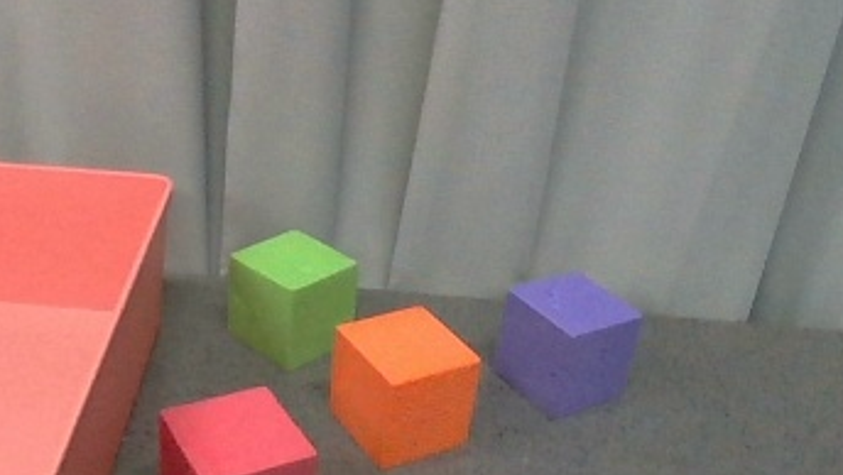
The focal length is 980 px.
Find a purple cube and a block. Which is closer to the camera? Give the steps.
Purple cube: at (569, 336), depth ≈ 57.4 cm
Block: at (236, 463), depth ≈ 45.9 cm
Compare the depths: 45.9 < 57.4
Closer: block
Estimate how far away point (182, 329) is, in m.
0.666
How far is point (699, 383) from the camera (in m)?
0.647
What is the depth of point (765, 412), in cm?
62.5
